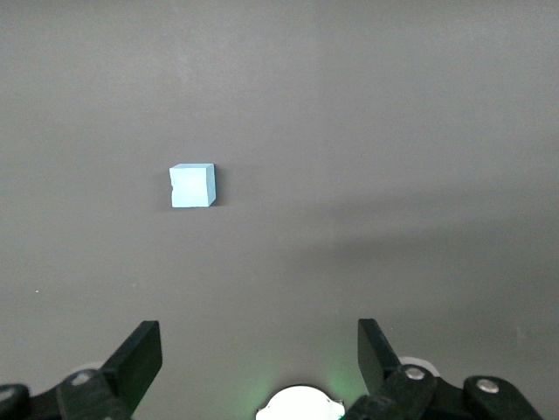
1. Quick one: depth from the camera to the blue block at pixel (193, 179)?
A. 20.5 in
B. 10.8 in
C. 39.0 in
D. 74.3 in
A. 20.5 in
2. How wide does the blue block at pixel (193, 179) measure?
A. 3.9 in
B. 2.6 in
B. 2.6 in
